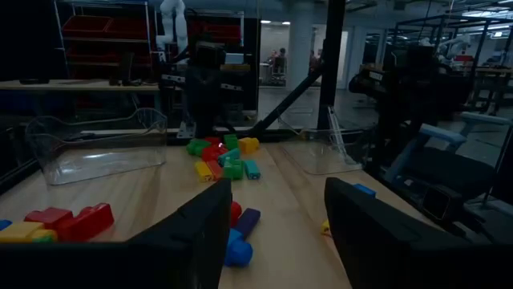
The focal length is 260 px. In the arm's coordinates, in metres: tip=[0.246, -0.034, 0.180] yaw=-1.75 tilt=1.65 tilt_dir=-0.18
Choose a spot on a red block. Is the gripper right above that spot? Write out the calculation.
Red block: pixel (82, 227)
Where the gripper would land: below the image
Gap right in the image ~ -0.244 m
Gap up in the image ~ 0.205 m
Image right, in the arm's axes = (cos(yaw), sin(yaw)) = (cos(-1.75), sin(-1.75)) = (-0.178, -0.984)
Image up, in the arm's axes = (-sin(yaw), cos(yaw)) = (0.984, -0.178)
Move = gap right * image right + gap up * image up = -0.244 * (-0.178, -0.984) + 0.205 * (0.984, -0.178) = (0.245, 0.204) m
Target = tip + move = (0.246, -0.034) + (0.245, 0.204) = (0.491, 0.170) m
Distance to move = sqrt(0.245**2 + 0.204**2) = 0.319 m
Lined up (within 0.02 m)? 0.319 >= 0.02, so no
